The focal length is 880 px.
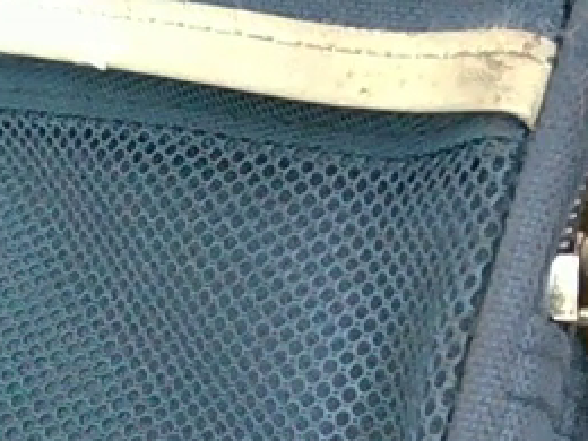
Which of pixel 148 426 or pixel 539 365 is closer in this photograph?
pixel 539 365

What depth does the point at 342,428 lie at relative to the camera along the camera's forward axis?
0.328 feet

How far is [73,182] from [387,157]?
5.0 cm

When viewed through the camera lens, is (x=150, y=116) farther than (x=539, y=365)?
Yes

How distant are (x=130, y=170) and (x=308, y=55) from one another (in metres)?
0.034

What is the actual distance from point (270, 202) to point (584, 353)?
4.4cm

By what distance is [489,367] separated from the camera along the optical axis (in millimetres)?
84

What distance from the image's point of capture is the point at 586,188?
0.091 m

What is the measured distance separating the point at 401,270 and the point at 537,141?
0.022 m

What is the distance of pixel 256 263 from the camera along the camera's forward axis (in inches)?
4.39

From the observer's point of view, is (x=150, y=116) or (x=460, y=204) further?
(x=150, y=116)

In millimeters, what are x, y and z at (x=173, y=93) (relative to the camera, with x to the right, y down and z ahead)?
(-16, -17, 123)

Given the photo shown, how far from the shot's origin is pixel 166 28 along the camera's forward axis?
11.6 cm

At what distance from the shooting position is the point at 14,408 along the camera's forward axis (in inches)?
4.92

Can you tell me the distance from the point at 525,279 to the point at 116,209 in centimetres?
6.2

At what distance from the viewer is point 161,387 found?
115mm

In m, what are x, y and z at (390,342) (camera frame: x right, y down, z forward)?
(0.011, 0.014, 0.098)

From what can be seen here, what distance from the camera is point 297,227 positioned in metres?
0.110

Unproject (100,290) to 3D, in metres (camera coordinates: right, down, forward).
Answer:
(-0.026, 0.010, 0.125)

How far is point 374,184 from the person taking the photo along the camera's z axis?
4.11 inches
